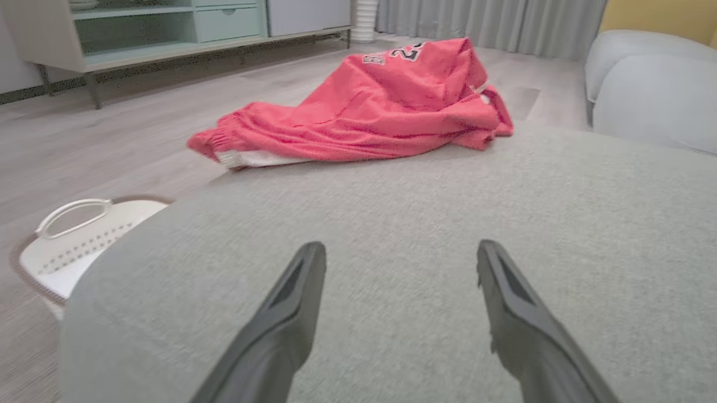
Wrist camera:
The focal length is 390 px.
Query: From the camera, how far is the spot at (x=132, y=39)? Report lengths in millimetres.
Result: 1851 mm
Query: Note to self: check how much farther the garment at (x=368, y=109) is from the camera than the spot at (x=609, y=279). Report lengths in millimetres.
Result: 164 mm
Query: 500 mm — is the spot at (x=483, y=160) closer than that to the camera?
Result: Yep
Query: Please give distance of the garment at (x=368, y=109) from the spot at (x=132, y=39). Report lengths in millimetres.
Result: 1897 mm
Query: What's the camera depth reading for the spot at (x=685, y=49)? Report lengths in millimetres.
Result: 1499 mm
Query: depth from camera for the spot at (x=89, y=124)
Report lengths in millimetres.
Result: 1470 mm
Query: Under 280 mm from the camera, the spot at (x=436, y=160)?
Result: Nope
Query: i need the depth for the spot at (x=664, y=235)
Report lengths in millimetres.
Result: 247 mm
